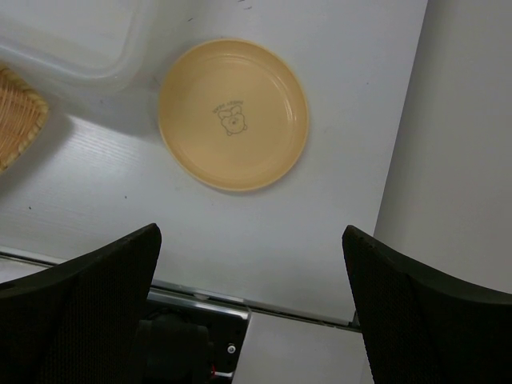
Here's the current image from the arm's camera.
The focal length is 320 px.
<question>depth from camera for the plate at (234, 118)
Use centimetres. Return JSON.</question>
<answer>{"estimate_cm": 42.2}</answer>
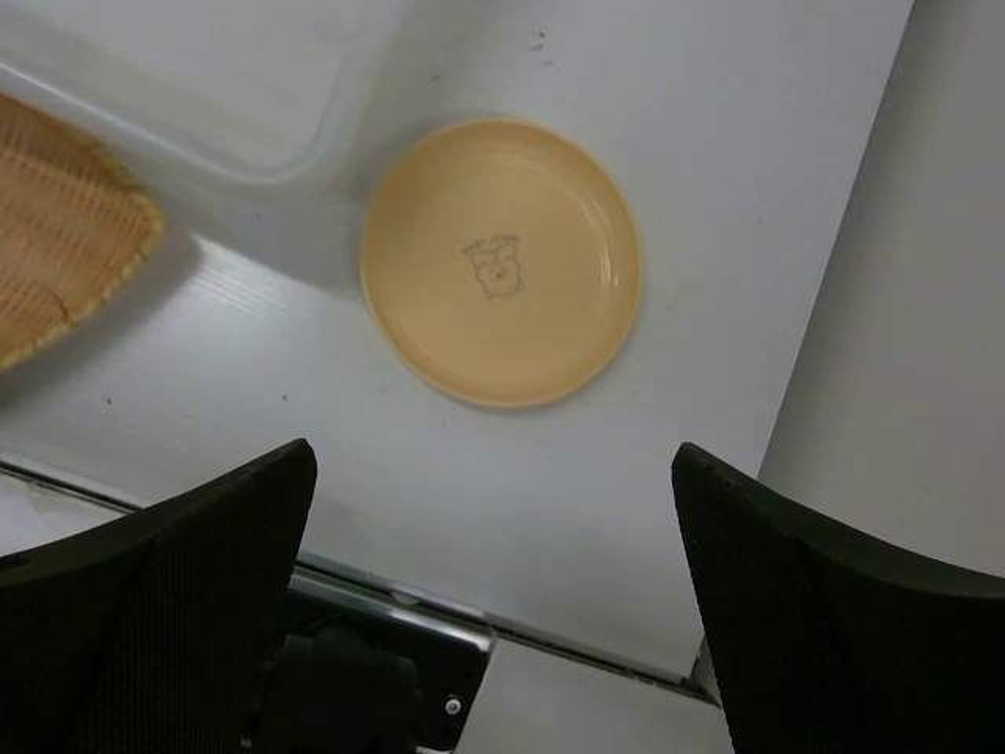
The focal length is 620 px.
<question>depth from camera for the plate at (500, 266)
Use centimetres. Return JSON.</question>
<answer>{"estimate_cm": 43.9}</answer>
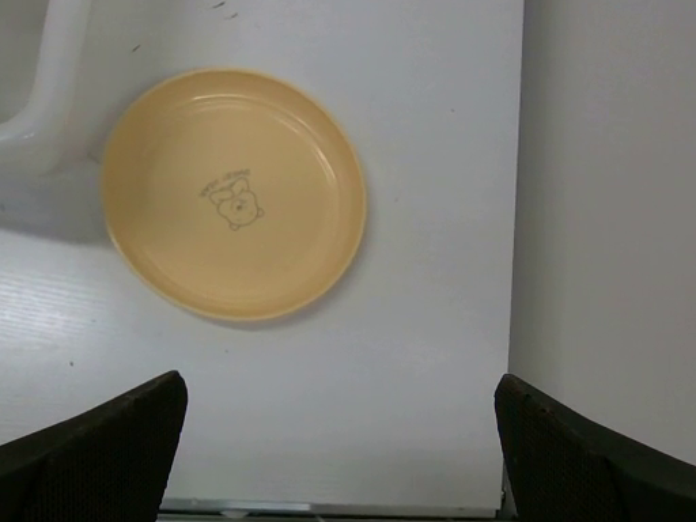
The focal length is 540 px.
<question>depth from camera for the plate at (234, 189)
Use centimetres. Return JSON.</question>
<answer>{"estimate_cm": 42.1}</answer>
